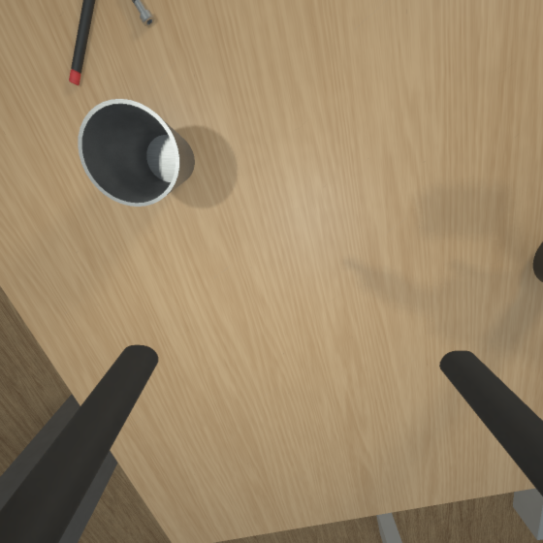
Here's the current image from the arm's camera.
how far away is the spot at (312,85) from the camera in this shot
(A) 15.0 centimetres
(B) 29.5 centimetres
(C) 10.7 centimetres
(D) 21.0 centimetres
B
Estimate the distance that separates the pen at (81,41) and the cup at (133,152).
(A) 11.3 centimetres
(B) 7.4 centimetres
A
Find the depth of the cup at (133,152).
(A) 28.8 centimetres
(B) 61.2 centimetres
A
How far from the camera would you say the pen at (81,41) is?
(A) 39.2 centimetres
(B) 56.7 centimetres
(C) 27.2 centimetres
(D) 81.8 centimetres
C
